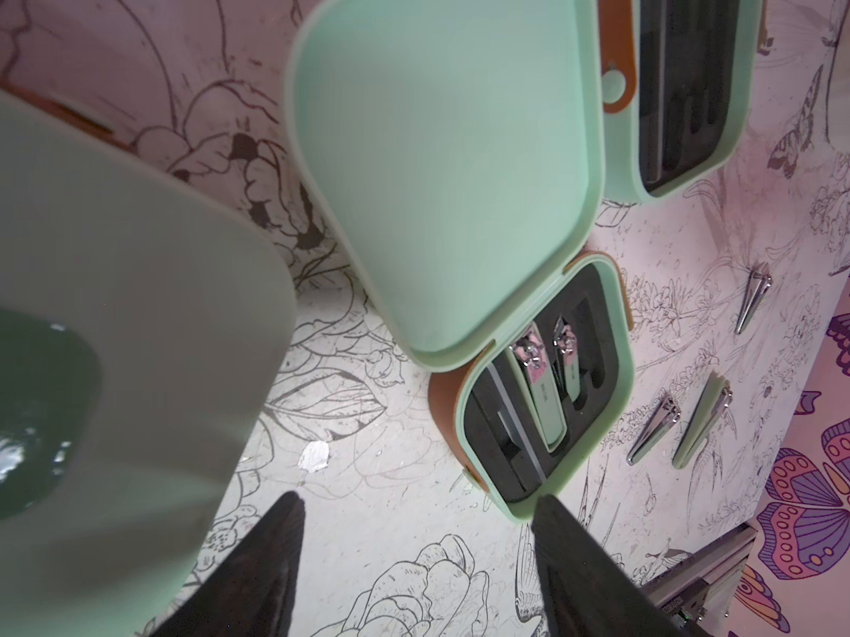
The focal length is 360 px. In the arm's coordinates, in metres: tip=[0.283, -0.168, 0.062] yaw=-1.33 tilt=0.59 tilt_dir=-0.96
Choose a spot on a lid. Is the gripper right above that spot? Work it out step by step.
Lid: at (444, 100)
Going straight down, the gripper lands at: (351, 422)
Gap right in the image: about 0.022 m
Gap up in the image: about 0.101 m
Image right, in the arm's axes = (cos(yaw), sin(yaw)) = (cos(-1.33), sin(-1.33)) = (0.238, -0.971)
Image up, in the arm's axes = (-sin(yaw), cos(yaw)) = (0.971, 0.238)
Move = gap right * image right + gap up * image up = 0.022 * (0.238, -0.971) + 0.101 * (0.971, 0.238) = (0.103, 0.003) m
Target = tip + move = (0.283, -0.168) + (0.103, 0.003) = (0.386, -0.165) m
Length of the move = sqrt(0.103^2 + 0.003^2) = 0.103 m
Lined up (within 0.02 m)? 0.103 >= 0.02, so no
